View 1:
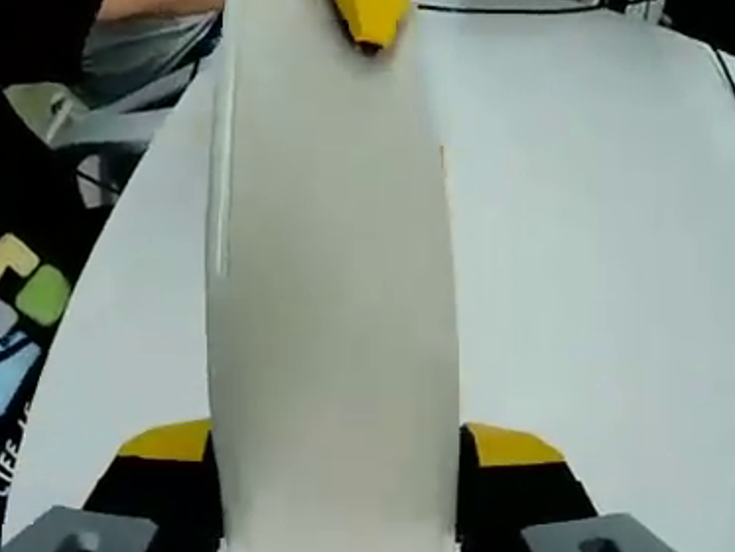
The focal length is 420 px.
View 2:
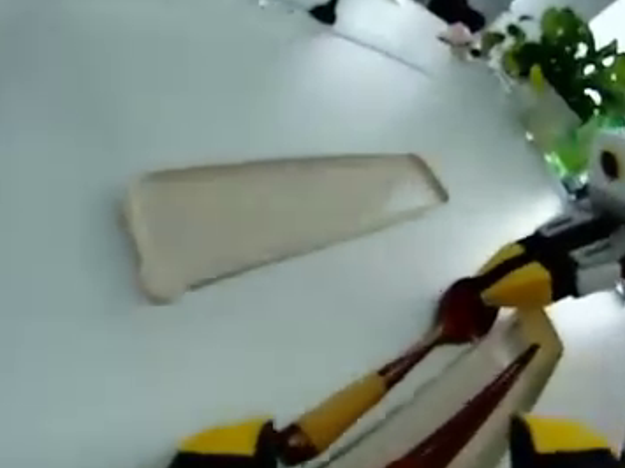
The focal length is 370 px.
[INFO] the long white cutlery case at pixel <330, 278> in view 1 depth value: 0.087 m
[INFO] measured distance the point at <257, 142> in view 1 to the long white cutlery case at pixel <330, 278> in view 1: 0.033 m
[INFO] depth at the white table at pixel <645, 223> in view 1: 0.223 m
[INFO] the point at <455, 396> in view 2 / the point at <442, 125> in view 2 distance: 0.325 m
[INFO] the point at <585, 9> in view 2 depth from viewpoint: 1.714 m
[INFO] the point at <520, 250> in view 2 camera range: 0.229 m
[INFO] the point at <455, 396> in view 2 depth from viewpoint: 0.173 m
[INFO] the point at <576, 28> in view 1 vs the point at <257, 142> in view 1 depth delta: 0.265 m
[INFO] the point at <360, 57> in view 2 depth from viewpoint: 0.388 m
